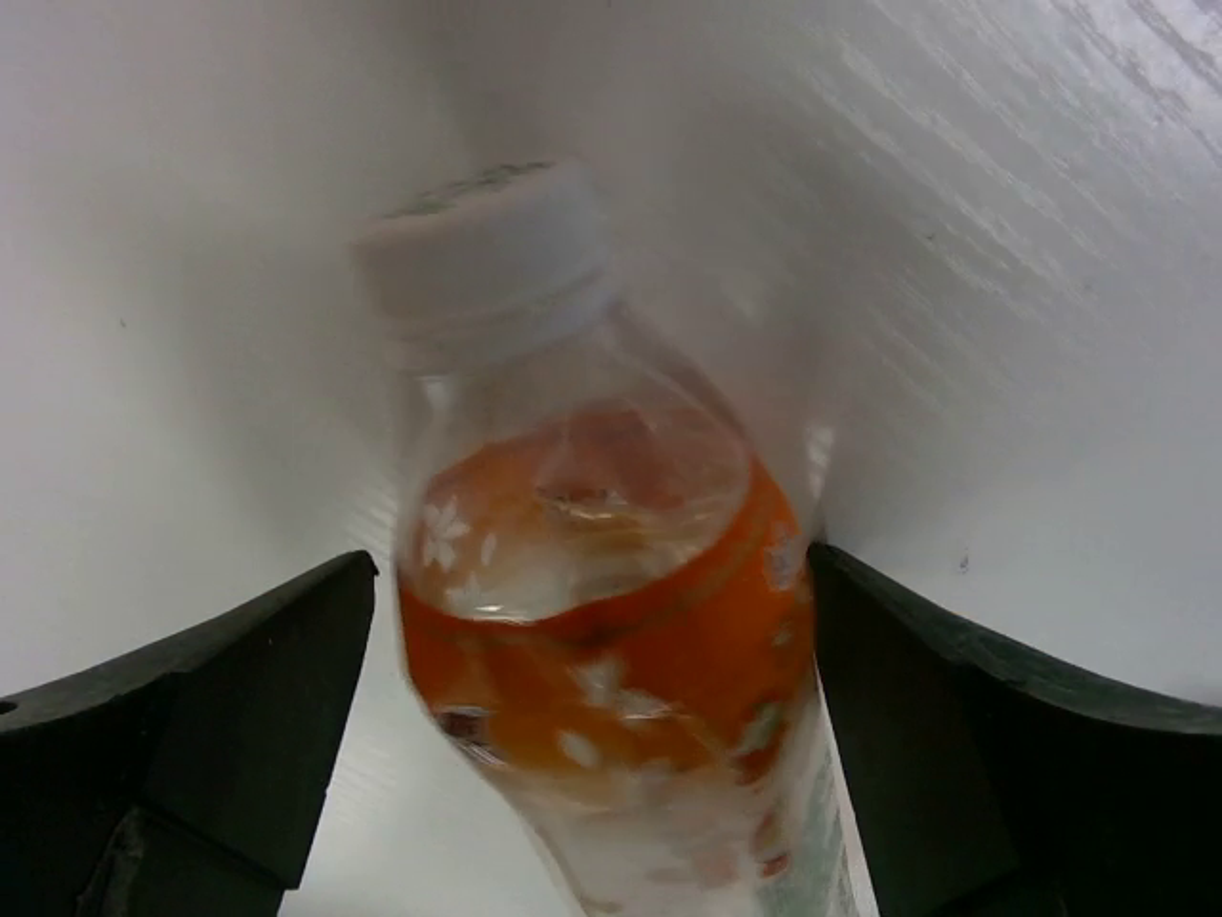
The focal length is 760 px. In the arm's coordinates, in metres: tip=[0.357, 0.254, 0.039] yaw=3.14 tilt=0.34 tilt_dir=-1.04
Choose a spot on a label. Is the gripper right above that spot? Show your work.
Label: at (611, 650)
Spot straight below the gripper: (588, 561)
Offset right in the picture ≈ 0.012 m
Offset up in the picture ≈ 0.016 m (measured in the arm's xy plane; from this camera angle, the point appears below the landing spot)
Picture right, in the arm's axes = (cos(yaw), sin(yaw)) = (cos(3.14), sin(3.14)) = (-1.000, 0.002)
Picture up, in the arm's axes = (-sin(yaw), cos(yaw)) = (-0.002, -1.000)
Move = offset right × picture right + offset up × picture up = 0.012 × (-1.000, 0.002) + 0.016 × (-0.002, -1.000) = (-0.012, -0.016) m
New position = tip + move = (0.357, 0.254) + (-0.012, -0.016) = (0.345, 0.238) m
Length of the move = √((-0.012)² + (-0.016)²) = 0.02000 m
Lined up (within 0.02 m)? 0.02000 ≥ 0.02, so no
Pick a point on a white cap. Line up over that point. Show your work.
White cap: at (487, 258)
Spot straight below the gripper: (588, 561)
Offset right in the picture ≈ -0.014 m
Offset up in the picture ≈ 0.060 m
Picture right, in the arm's axes = (cos(yaw), sin(yaw)) = (cos(3.14), sin(3.14)) = (-1.000, 0.002)
Picture up, in the arm's axes = (-sin(yaw), cos(yaw)) = (-0.002, -1.000)
Move = offset right × picture right + offset up × picture up = -0.014 × (-1.000, 0.002) + 0.060 × (-0.002, -1.000) = (0.014, -0.060) m
New position = tip + move = (0.357, 0.254) + (0.014, -0.060) = (0.371, 0.194) m
Length of the move = √(0.014² + (-0.060)²) = 0.062 m
Already lined up (within 0.02 m)? 0.062 ≥ 0.02, so no
